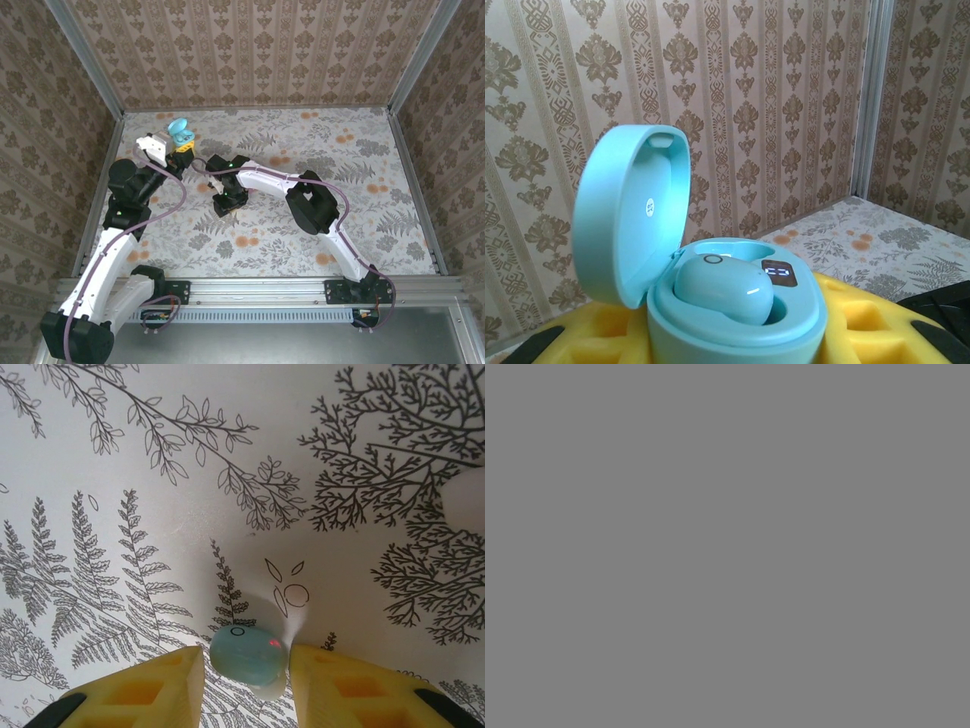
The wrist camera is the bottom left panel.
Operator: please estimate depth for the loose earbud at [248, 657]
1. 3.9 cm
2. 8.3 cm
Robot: 2. 8.3 cm
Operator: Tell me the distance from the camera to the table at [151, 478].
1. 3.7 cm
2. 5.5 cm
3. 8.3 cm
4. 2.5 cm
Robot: 3. 8.3 cm
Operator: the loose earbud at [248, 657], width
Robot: 1.6 cm
